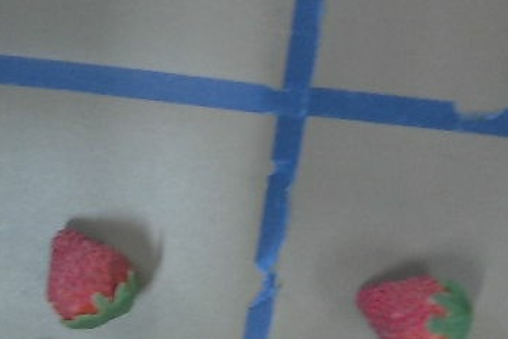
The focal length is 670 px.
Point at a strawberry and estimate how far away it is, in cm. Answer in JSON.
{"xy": [421, 315], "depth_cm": 22.0}
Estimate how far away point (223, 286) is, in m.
0.250
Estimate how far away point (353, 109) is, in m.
0.227
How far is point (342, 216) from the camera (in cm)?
23.8
